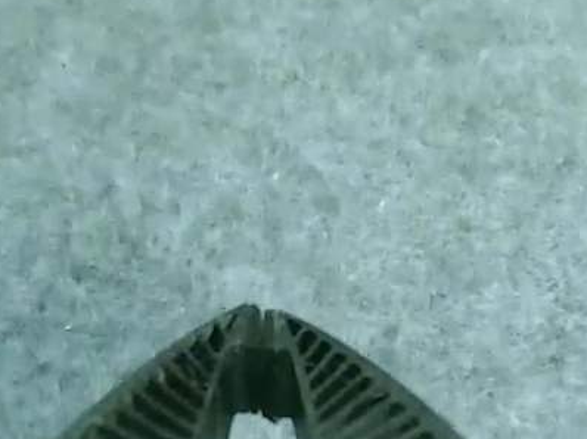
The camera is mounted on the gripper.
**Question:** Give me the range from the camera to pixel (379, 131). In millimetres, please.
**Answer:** About 186 millimetres.

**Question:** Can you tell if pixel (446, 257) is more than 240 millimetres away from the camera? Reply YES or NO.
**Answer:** NO.

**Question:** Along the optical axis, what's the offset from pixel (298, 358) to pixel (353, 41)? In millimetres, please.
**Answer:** About 84 millimetres.

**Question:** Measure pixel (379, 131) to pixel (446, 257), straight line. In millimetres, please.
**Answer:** About 40 millimetres.

